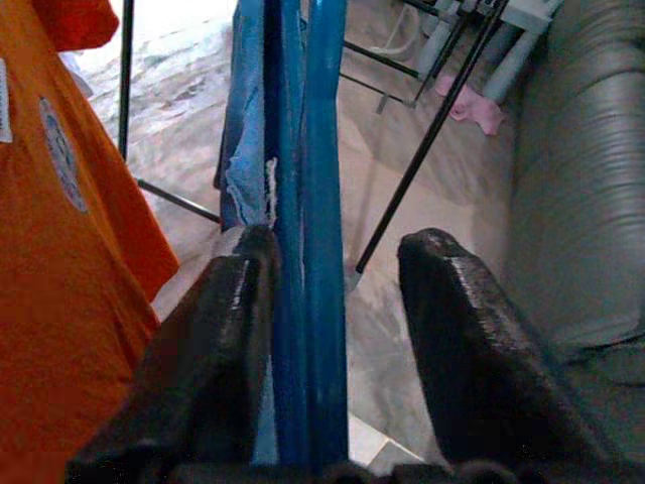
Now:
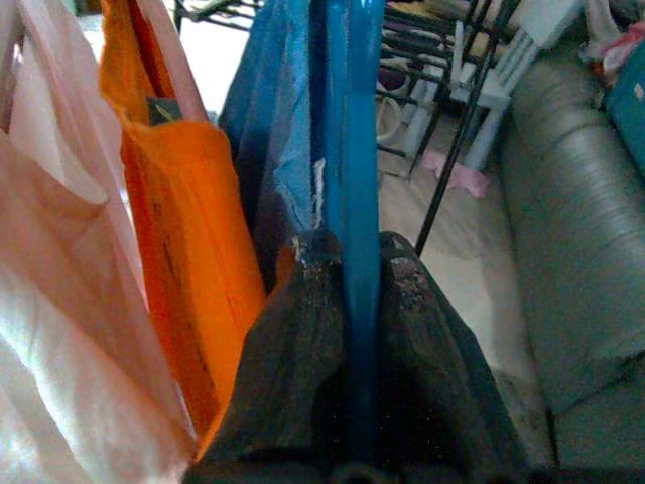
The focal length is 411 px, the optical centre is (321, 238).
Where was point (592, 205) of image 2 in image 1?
[601, 173]
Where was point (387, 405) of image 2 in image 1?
on the gripper
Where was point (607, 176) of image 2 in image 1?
[629, 141]
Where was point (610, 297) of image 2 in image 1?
[588, 283]
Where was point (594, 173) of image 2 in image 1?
[616, 134]
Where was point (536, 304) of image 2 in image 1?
[516, 267]
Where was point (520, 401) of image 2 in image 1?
hidden
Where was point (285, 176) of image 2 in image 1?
moved
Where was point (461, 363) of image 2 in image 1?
on the gripper
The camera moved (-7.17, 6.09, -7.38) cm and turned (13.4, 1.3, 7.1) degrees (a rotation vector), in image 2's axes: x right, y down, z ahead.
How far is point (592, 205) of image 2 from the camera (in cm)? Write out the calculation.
In image 1: (601, 173)
Lens distortion: small
With the camera's turn undone = (601, 173) rotated by (-13.4, -1.3, -7.1) degrees = (579, 237)
Disparity in y = 237 - 205 = 32 px
Pixels from centre = 237 - 238 = -1 px
Depth = (focal length * move down - pixels from centre * move ahead) / disparity = (411 * 6.09 - (-1) * (-7.38)) / 32 = (2502.99 - 7.38) / 32 = 2495.61 / 32 = 78.0 cm
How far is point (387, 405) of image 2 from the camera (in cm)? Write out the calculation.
In image 1: it moves with the camera, so can't triangulate
Depth by eye ~ 6.7 cm
